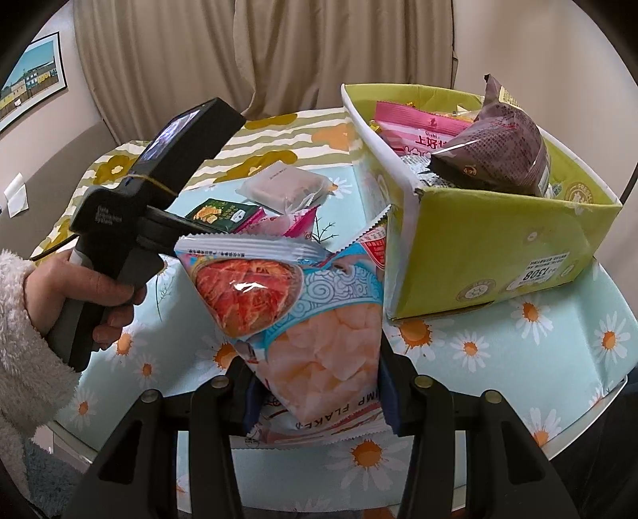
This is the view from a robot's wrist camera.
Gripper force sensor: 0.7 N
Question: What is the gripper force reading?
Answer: 0.7 N

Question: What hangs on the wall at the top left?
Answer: It is a framed picture showing buildings.

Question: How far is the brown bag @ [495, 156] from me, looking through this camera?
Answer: about 11.4 cm

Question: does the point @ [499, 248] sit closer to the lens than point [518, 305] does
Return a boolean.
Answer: true

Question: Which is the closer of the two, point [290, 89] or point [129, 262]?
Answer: point [129, 262]

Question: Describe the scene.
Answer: A gripper holds a snack packet above a round table covered with a daisy-patterned cloth. An open green box of packets and several loose packets are on the table, and a hand at the left holds a dark handheld device. Beige curtains hang in the background.

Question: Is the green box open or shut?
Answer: The green box is open.

